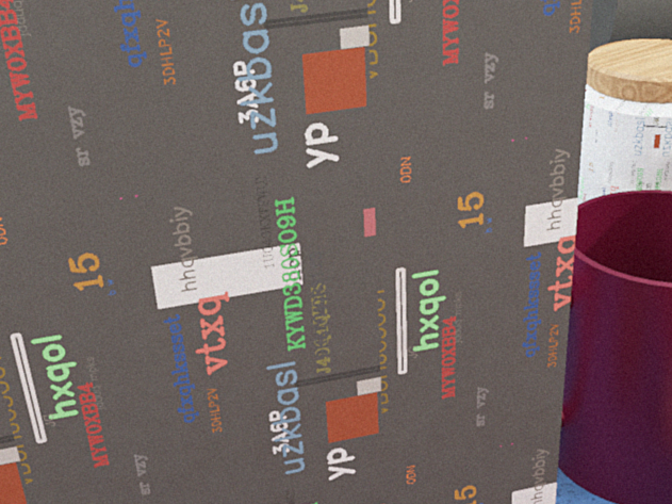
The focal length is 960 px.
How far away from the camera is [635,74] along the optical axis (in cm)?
51.3

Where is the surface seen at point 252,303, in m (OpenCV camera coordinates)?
(-0.021, 0.013, 0.239)

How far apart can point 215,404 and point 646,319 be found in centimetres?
19.4

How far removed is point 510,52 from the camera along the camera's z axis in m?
0.226

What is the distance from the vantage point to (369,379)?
25.9 centimetres

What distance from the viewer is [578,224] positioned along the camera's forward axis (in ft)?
1.401

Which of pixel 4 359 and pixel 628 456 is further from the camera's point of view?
pixel 628 456

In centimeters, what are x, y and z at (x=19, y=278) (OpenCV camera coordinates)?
(-7.3, 0.6, 22.1)

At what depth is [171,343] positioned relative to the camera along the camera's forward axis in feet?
0.783

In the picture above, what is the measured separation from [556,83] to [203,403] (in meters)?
0.120

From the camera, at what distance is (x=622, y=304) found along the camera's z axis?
374 millimetres

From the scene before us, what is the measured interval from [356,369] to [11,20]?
0.403 feet

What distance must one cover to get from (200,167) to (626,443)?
25.6 centimetres

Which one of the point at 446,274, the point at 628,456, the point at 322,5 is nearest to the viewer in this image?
the point at 322,5

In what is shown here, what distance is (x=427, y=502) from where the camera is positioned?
285 millimetres

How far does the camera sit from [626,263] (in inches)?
17.79

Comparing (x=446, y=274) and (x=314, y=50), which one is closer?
(x=314, y=50)

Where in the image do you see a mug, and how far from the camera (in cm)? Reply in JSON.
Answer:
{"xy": [665, 346], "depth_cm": 37.4}
